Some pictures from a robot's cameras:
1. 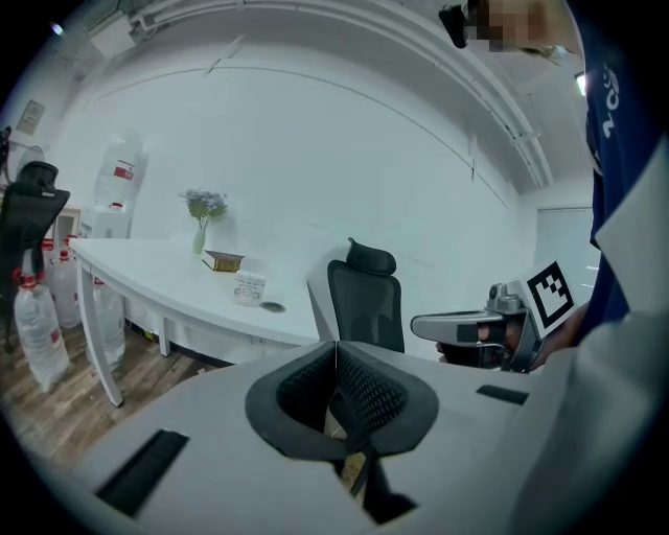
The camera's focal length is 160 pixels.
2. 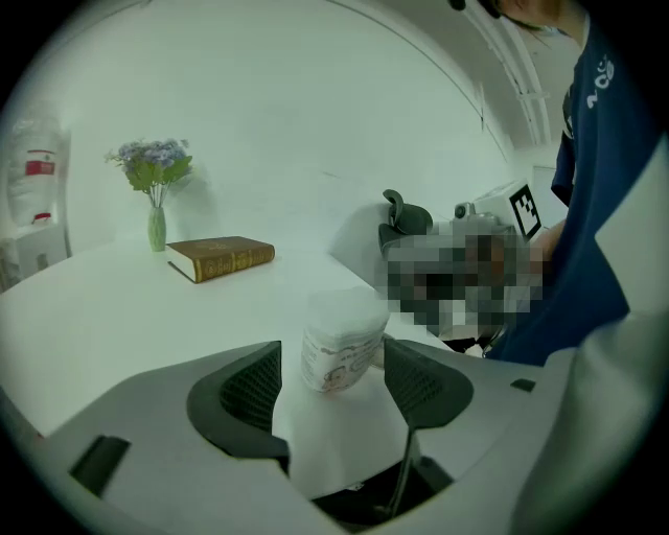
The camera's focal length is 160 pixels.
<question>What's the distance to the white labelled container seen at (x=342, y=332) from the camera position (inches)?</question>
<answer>3.8</answer>
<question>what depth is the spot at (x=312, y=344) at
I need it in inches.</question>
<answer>4.0</answer>
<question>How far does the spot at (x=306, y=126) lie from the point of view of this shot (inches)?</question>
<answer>18.5</answer>
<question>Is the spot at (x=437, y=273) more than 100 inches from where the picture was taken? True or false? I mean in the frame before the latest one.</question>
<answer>false</answer>
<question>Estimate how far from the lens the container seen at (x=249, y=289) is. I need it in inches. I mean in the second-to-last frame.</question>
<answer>13.7</answer>
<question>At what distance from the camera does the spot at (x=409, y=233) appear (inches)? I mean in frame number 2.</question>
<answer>24.3</answer>
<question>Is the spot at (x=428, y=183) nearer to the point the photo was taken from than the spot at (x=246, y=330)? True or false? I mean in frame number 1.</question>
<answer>false</answer>
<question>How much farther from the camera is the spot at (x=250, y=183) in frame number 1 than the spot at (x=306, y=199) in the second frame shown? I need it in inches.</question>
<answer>8.7</answer>
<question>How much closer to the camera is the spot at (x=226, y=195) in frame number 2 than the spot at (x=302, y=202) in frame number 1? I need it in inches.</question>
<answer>16.4</answer>
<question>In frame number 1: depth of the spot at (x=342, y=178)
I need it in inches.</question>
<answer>35.6</answer>
